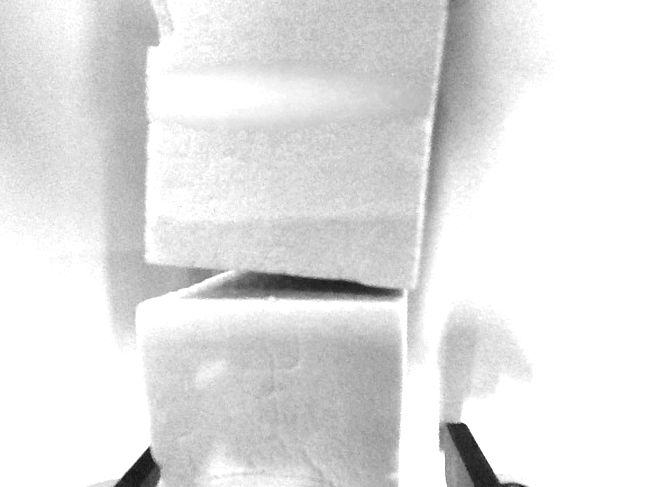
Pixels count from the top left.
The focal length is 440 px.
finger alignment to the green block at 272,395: 0.006 m left / 0.041 m up.
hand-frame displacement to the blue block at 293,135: 0.001 m left / 0.096 m up / 0.064 m back.
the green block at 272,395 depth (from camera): 0.094 m.
